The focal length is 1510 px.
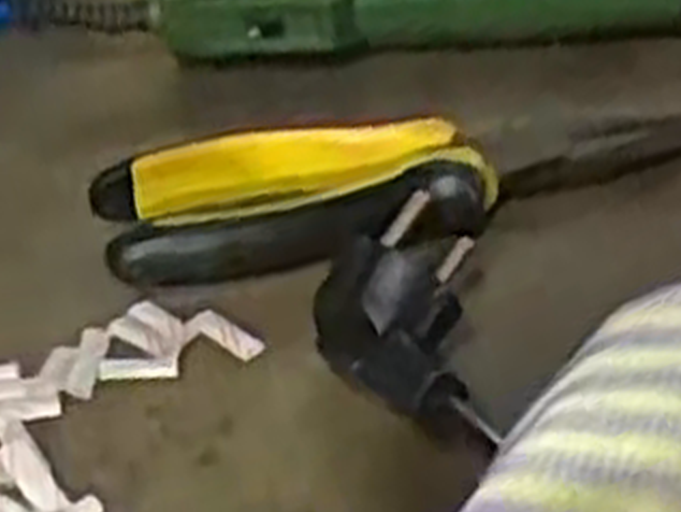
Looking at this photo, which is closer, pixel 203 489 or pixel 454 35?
pixel 203 489

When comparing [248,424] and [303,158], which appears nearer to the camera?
[248,424]

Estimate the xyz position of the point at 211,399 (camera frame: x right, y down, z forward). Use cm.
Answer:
(-3.1, 3.5, 37.9)

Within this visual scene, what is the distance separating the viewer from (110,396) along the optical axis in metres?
0.381

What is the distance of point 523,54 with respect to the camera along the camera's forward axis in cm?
50.4

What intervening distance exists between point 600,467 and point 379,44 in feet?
1.119

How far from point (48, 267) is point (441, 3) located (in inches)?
6.23

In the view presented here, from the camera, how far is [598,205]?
436 millimetres

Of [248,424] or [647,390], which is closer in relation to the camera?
[647,390]

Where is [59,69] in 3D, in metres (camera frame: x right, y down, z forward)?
(-0.089, -0.059, 0.493)

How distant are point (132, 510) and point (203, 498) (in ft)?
0.052

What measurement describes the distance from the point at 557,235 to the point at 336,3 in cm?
11.2

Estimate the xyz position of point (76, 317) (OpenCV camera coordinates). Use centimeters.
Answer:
(-6.9, 1.6, 40.8)

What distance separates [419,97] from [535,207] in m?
0.083

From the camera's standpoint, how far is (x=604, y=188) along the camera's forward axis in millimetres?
437

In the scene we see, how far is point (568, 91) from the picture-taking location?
19.26 inches

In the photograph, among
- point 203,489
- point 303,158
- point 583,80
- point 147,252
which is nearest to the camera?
point 203,489

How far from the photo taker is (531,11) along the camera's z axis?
1.661 feet

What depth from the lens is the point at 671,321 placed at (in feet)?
0.610

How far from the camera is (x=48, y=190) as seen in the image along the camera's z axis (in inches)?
18.24

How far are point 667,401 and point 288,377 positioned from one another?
218 mm

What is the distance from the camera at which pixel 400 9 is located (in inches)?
19.43

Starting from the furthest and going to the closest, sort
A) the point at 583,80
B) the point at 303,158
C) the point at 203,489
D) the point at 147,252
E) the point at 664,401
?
the point at 583,80
the point at 303,158
the point at 147,252
the point at 203,489
the point at 664,401
